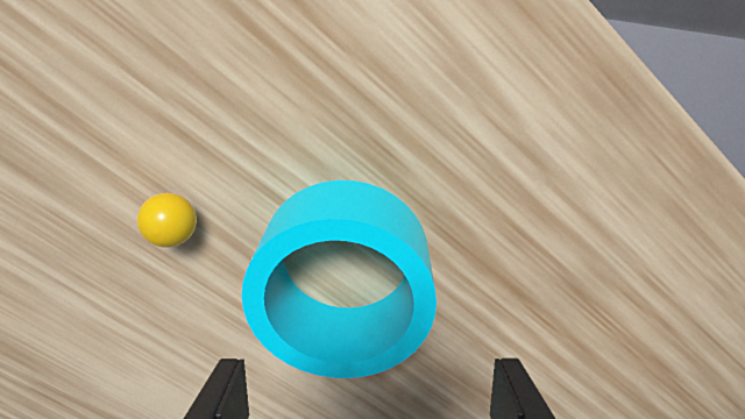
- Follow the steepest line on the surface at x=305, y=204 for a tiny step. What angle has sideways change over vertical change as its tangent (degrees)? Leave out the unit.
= 0
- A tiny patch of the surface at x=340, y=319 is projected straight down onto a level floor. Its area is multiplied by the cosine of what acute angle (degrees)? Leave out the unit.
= 90
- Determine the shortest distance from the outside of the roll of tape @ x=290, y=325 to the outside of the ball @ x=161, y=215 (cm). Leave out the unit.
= 4
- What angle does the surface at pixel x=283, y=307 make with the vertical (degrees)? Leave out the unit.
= 0
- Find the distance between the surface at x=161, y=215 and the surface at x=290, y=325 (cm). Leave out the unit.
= 9
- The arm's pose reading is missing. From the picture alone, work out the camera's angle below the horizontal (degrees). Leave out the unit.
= 64
